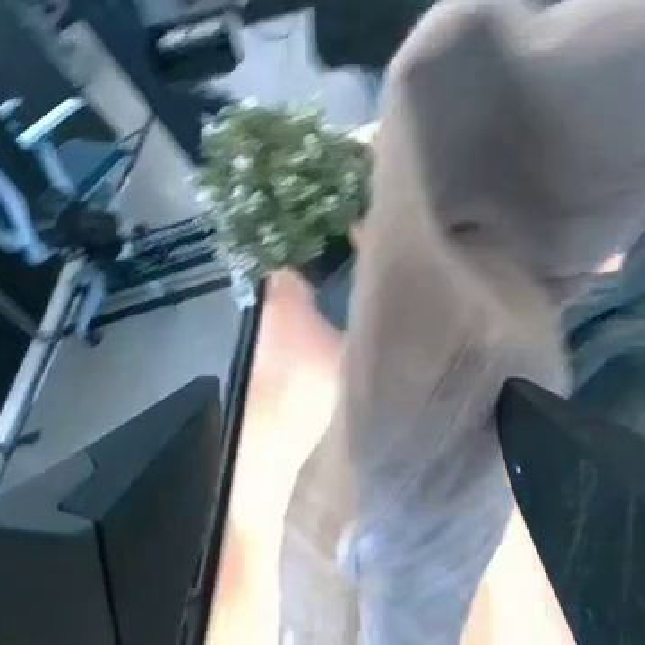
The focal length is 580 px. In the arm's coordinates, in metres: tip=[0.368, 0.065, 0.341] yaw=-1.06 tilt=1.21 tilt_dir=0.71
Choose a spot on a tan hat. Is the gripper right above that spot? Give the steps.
Tan hat: pixel (466, 307)
Where the gripper would land: (411, 489)
Offset right in the image ≈ 0.024 m
Offset up in the image ≈ 0.015 m
Image right, in the arm's axes = (cos(yaw), sin(yaw)) = (cos(-1.06), sin(-1.06)) = (0.489, -0.872)
Image up, in the arm's axes = (-sin(yaw), cos(yaw)) = (0.872, 0.489)
Move = offset right × image right + offset up × image up = 0.024 × (0.489, -0.872) + 0.015 × (0.872, 0.489) = (0.025, -0.014) m
Goal = tip + move = (0.368, 0.065) + (0.025, -0.014) = (0.393, 0.051) m
Length of the move = √(0.025² + (-0.014)²) = 0.029 m
Lined up (within 0.02 m)? 0.029 ≥ 0.02, so no
